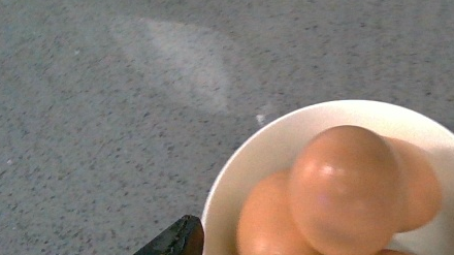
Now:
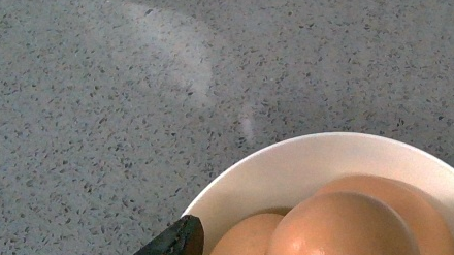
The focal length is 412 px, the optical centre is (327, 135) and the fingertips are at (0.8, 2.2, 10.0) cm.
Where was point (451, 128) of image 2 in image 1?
[438, 101]
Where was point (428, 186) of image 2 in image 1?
[416, 139]
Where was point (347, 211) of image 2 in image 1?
[348, 136]
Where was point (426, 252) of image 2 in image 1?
[415, 185]
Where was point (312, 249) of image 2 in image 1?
[323, 163]
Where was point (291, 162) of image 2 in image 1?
[301, 130]
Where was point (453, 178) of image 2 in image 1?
[436, 130]
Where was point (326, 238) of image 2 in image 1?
[334, 155]
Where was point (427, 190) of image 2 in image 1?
[416, 143]
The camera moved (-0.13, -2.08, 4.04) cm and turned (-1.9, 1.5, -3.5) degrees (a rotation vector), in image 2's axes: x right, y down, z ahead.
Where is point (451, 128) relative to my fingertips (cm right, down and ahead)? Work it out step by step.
Same point in image 1: (438, 101)
Lens distortion: small
Corrected for the turn = (438, 101) rotated by (1.9, -1.5, 3.5) degrees = (429, 94)
Parallax in y = 94 − 128 = -34 px
Pixels from centre = 94 − 135 = -41 px
Depth = (focal length × move down − pixels from centre × move ahead) ÷ parallax = (412 × (-2.08) − (-41) × 4.04) ÷ (-34) = (-856.96 − (-165.64)) ÷ (-34) = -691.32 ÷ (-34) = 20.3 cm
Right of the camera = (x − centre x) × depth ÷ focal length = (451 − 327) × 20.3 ÷ 412 = 6.1 cm
Down from the camera = (y − centre y) × depth ÷ focal length = (128 − 135) × 20.3 ÷ 412 = -0.3 cm
From the fingertips = (right, down, depth) − fingertips = (6.1, -0.3, 20.3) − (0.8, 2.2, 10.0) = (5.3, -2.5, 10.3) cm
Between the fingers? no
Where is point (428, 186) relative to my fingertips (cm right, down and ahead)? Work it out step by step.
Same point in image 1: (416, 139)
Lens distortion: small
Corrected for the turn = (416, 139) rotated by (1.9, -1.5, 3.5) degrees = (405, 130)
Parallax in y = 130 − 186 = -56 px
Pixels from centre = 130 − 135 = -5 px
Depth = (focal length × move down − pixels from centre × move ahead) ÷ parallax = (412 × (-2.08) − (-5) × 4.04) ÷ (-56) = (-856.96 − (-20.2)) ÷ (-56) = -836.76 ÷ (-56) = 14.9 cm
Right of the camera = (x − centre x) × depth ÷ focal length = (428 − 327) × 14.9 ÷ 412 = 3.7 cm
Down from the camera = (y − centre y) × depth ÷ focal length = (186 − 135) × 14.9 ÷ 412 = 1.8 cm
From the fingertips = (right, down, depth) − fingertips = (3.7, 1.8, 14.9) − (0.8, 2.2, 10.0) = (2.9, -0.4, 4.9) cm
Between the fingers? no
